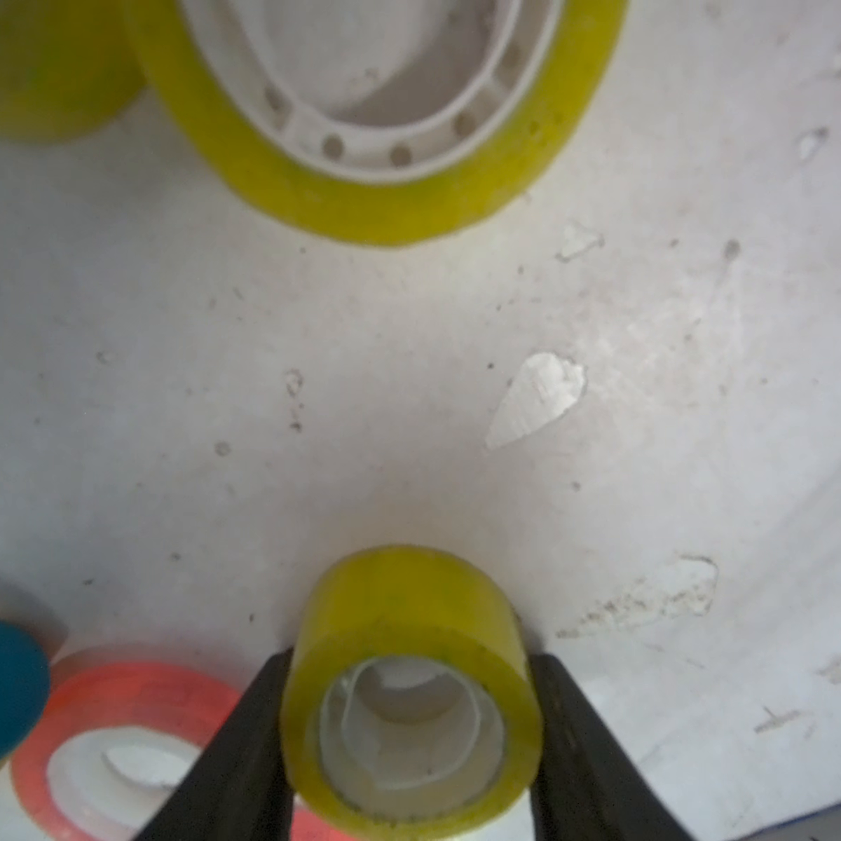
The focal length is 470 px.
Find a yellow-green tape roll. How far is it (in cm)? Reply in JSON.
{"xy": [408, 710], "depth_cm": 9.6}
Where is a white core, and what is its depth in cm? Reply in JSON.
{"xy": [375, 85], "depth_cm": 6.0}
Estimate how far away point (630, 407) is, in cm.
7.7
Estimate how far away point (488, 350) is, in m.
0.07
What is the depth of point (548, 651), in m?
0.10
